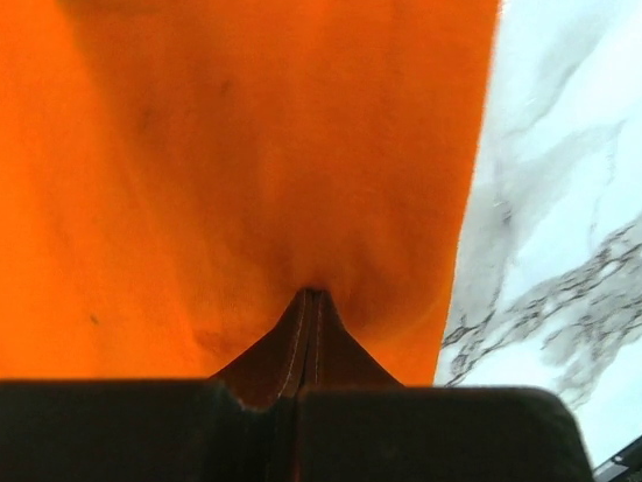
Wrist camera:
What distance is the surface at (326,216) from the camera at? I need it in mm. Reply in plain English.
The estimated depth of the surface at (326,216) from the camera is 130 millimeters.
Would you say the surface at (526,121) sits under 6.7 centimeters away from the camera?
No
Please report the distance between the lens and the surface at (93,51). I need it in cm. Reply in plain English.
Looking through the camera, the surface at (93,51) is about 11.0 centimeters away.
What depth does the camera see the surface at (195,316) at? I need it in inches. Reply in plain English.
From the viewpoint of this photo, the surface at (195,316) is 5.9 inches away.
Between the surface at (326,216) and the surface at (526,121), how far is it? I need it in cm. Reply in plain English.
The straight-line distance between the surface at (526,121) and the surface at (326,216) is 5.8 centimeters.
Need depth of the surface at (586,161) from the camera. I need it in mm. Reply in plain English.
The surface at (586,161) is at a depth of 119 millimeters.
